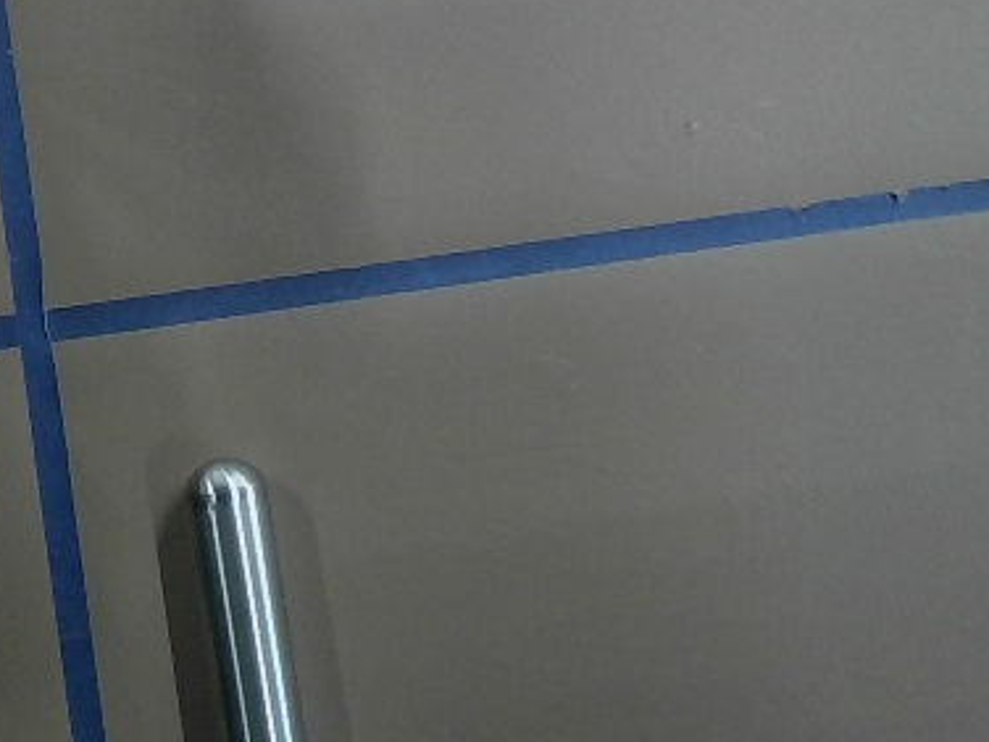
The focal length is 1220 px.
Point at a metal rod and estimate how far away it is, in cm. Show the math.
Position in the image: (232, 522)
Opposite edges: (227, 703), (292, 693)
Size in the image = √((292 - 227)² + (703 - 693)²) = 66 px
Real size ≈ 1.9 cm
Depth = focal length · real size / size in the image = 1220 · 1.9 / 66 = 35.1 cm
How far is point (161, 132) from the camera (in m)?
0.370
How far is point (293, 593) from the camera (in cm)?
36.6
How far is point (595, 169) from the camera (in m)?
0.372
